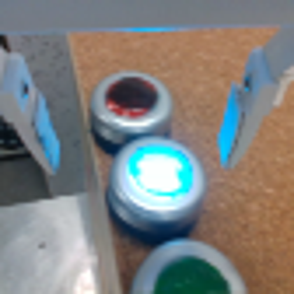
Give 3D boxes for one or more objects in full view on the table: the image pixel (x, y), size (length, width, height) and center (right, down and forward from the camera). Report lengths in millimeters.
1. silver button with blue light: [155, 187], [65, 63, 44], [7, 32, 263] mm

